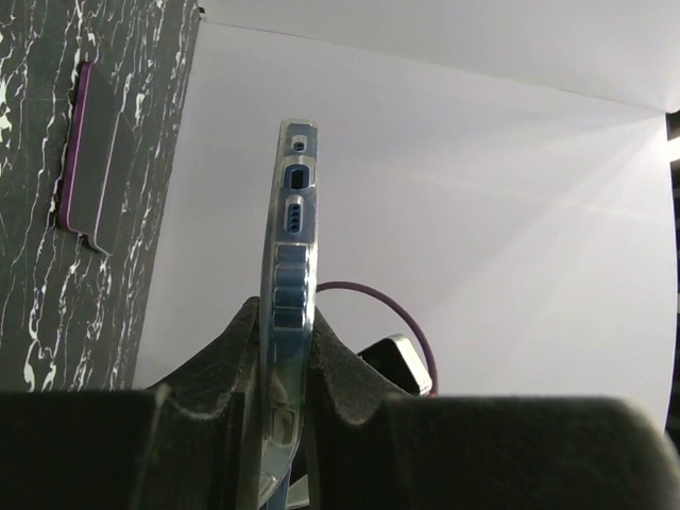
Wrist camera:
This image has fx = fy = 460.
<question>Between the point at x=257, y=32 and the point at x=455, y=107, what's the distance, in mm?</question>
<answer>Straight line: 409 mm.</answer>
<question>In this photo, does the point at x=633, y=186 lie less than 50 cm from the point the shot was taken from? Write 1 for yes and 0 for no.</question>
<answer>0</answer>
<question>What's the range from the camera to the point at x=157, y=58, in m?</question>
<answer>Somewhere near 0.584 m.</answer>
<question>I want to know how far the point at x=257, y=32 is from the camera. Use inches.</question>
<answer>Estimated at 34.4 in.</answer>
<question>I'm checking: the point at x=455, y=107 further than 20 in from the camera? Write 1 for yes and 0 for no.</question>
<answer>1</answer>
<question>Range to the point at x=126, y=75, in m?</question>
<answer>Approximately 0.476 m.</answer>
